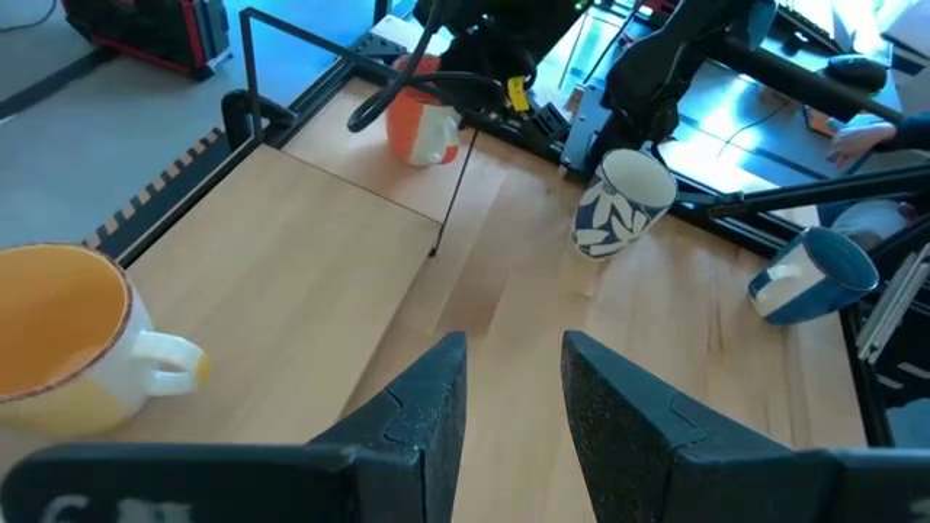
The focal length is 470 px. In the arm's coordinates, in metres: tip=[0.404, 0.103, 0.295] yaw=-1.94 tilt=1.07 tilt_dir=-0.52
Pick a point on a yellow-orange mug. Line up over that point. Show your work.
Yellow-orange mug: at (66, 340)
Spot straight below the gripper: below the image
Offset right in the image ≈ -0.194 m
Offset up in the image ≈ 0.080 m
Image right, in the arm's axes = (cos(yaw), sin(yaw)) = (cos(-1.94), sin(-1.94)) = (-0.361, -0.933)
Image up, in the arm's axes = (-sin(yaw), cos(yaw)) = (0.933, -0.361)
Move = offset right × image right + offset up × image up = -0.194 × (-0.361, -0.933) + 0.080 × (0.933, -0.361) = (0.145, 0.152) m
Target = tip + move = (0.404, 0.103) + (0.145, 0.152) = (0.549, 0.255) m
Length of the move = √(0.145² + 0.152²) = 0.210 m
Lined up to begin with (within 0.02 m)? 0.210 ≥ 0.02, so no
